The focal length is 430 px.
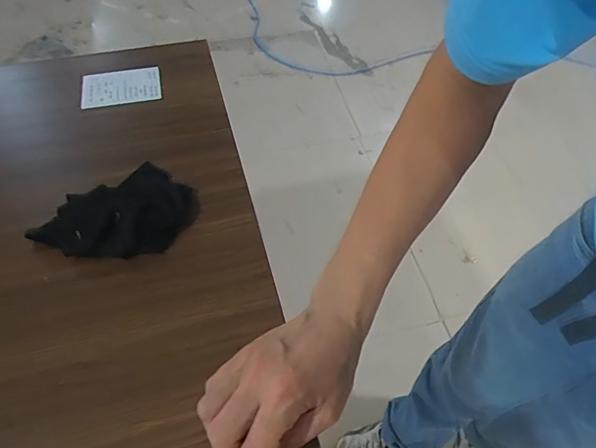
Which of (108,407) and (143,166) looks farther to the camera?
(143,166)

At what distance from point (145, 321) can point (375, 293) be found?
213 mm

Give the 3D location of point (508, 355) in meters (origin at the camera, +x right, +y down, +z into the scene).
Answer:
(0.299, 0.187, 0.615)

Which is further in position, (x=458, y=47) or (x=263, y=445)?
(x=458, y=47)

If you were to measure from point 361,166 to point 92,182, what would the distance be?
1252 millimetres

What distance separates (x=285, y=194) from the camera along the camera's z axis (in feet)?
4.987

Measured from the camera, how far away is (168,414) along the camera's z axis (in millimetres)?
353

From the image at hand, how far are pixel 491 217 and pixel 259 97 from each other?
3.722 feet

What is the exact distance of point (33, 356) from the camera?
377mm

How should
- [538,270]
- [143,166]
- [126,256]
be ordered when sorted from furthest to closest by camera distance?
1. [538,270]
2. [143,166]
3. [126,256]

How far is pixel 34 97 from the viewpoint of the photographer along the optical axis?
0.602 meters

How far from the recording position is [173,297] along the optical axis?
16.40 inches

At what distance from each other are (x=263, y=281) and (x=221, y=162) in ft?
0.574

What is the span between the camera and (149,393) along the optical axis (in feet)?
1.192

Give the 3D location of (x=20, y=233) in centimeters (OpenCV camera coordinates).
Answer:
(-30.1, 1.0, 46.7)

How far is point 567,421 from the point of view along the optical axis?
0.704 meters

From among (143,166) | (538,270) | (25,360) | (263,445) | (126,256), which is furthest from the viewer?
(538,270)

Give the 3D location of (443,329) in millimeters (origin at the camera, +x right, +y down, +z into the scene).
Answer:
(429, 309, 1269)

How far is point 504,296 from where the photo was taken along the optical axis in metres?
0.625

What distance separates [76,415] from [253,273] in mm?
190

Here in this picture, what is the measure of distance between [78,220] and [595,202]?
22.81 inches

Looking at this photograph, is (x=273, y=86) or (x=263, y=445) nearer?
(x=263, y=445)

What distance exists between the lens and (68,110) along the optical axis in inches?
23.38
